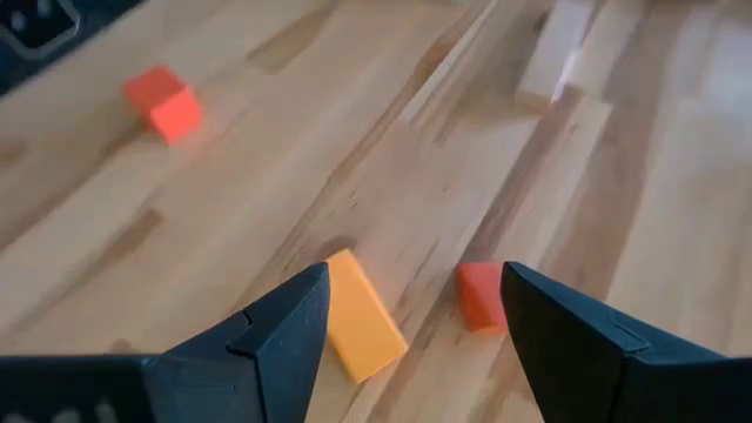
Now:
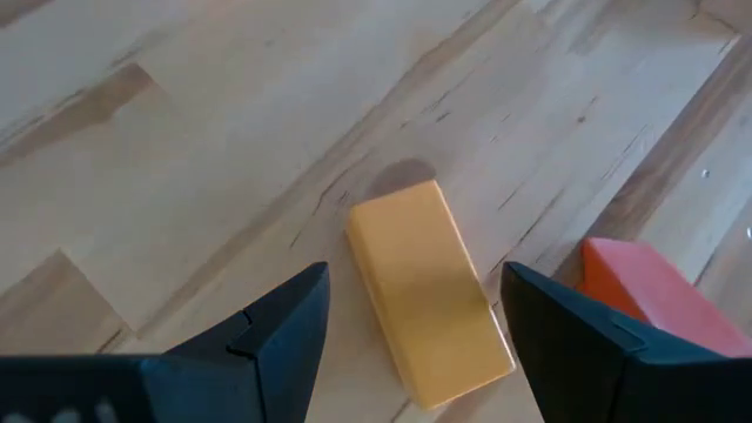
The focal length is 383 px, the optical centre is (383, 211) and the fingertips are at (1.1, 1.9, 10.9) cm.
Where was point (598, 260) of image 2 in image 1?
[465, 278]
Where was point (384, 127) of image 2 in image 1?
[319, 218]
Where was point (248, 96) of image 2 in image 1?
[227, 214]
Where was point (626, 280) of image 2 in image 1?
[484, 291]
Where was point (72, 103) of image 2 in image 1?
[114, 241]
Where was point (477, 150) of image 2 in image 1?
[381, 222]
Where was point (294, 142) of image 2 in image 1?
[262, 238]
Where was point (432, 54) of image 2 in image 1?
[346, 162]
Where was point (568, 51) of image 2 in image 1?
[432, 143]
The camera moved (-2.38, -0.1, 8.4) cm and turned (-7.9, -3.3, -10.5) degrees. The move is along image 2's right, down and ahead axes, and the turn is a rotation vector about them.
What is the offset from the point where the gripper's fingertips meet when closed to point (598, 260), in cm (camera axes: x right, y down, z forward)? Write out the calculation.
Match in image 1: (465, 278)
Lens distortion: small
Corrected for the turn = (465, 278) rotated by (7.9, 3.3, 10.5) degrees = (478, 241)
Parallax in x = 478 − 598 = -120 px
Pixels from centre = 478 − 383 = 95 px
Depth = (focal length × move right − pixels from centre × move ahead) / parallax = (383 × (-2.38) − 95 × 8.4) / (-120) = (-911.54 − 798) / (-120) = -1709.54 / (-120) = 14.2 cm
Right of the camera = (x − centre x) × depth / focal length = (598 − 383) × 14.2 / 383 = 8.0 cm
Down from the camera = (y − centre y) × depth / focal length = (260 − 211) × 14.2 / 383 = 1.8 cm
Offset = (right, down, depth) − fingertips = (8.0, 1.8, 14.2) − (1.1, 1.9, 10.9) = (6.9, -0.1, 3.3) cm
If I closed now, would that point be between the fingertips? no
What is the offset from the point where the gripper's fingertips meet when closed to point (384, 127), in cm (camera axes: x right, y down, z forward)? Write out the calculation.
Match in image 1: (319, 218)
Lens distortion: small
Corrected for the turn = (319, 218) rotated by (7.9, 3.3, 10.5) degrees = (346, 156)
Parallax in x = 346 − 384 = -38 px
Pixels from centre = 346 − 383 = -37 px
Depth = (focal length × move right − pixels from centre × move ahead) / parallax = (383 × (-2.38) − (-37) × 8.4) / (-38) = (-911.54 − (-310.8)) / (-38) = -600.74 / (-38) = 15.8 cm
Right of the camera = (x − centre x) × depth / focal length = (384 − 383) × 15.8 / 383 = 0.0 cm
Down from the camera = (y − centre y) × depth / focal length = (127 − 211) × 15.8 / 383 = -3.5 cm
Offset = (right, down, depth) − fingertips = (0.0, -3.5, 15.8) − (1.1, 1.9, 10.9) = (-1.1, -5.4, 4.9) cm
If I closed now, would that point be between the fingertips? no
